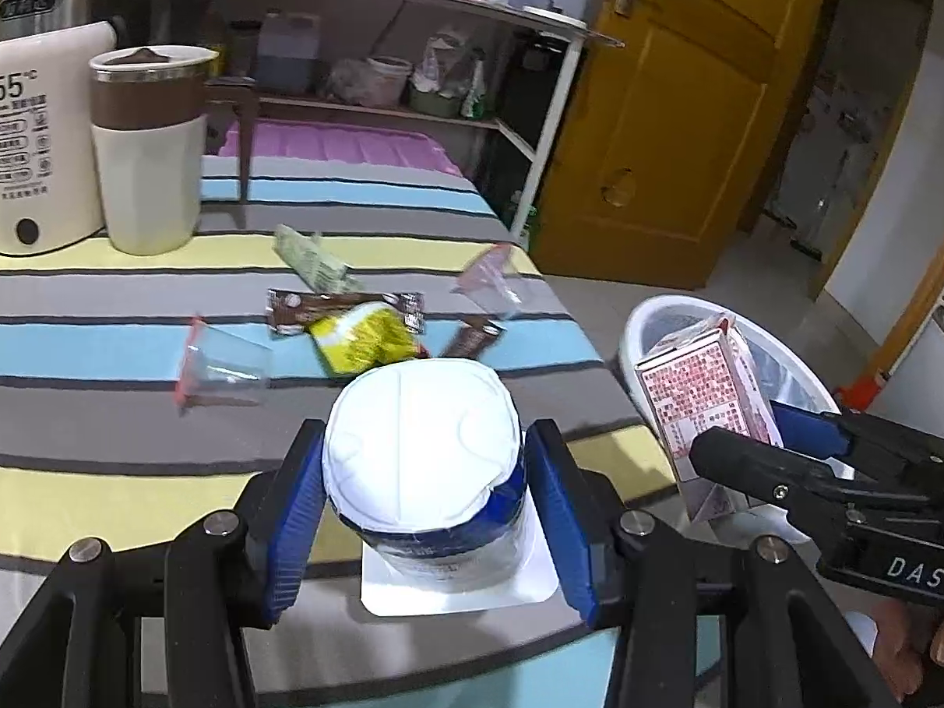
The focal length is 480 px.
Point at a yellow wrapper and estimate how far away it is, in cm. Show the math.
Pixel: (369, 335)
Edges: (321, 353), (404, 325)
Size in pixels = sqrt((404 - 321)^2 + (353 - 325)^2) = 88 px
Actual size ≈ 4.7 cm
Distance from the camera = focal length * actual size / size in pixels = 480 * 4.7 / 88 = 25.6 cm
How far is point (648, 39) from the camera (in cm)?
102.2
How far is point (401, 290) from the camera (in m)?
0.329
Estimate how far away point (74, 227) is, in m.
0.279
